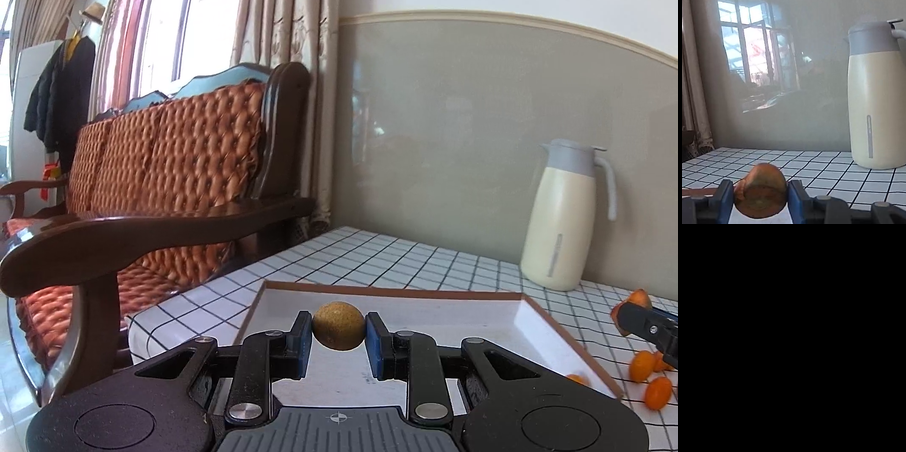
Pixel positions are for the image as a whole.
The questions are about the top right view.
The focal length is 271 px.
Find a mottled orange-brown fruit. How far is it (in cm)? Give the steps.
Pixel: (762, 196)
Edge pixels: (742, 213), (782, 174)
Size in pixels = √((782 − 742)² + (213 − 174)²) = 56 px
Actual size ≈ 2.7 cm
Depth = focal length × actual size ÷ size in pixels = 271 × 2.7 ÷ 56 = 13.1 cm
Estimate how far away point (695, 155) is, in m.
0.879
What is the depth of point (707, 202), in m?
0.102
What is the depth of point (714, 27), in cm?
81.9
